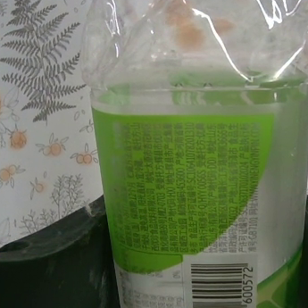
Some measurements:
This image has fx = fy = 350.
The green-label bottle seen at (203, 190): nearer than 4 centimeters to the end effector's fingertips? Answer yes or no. no
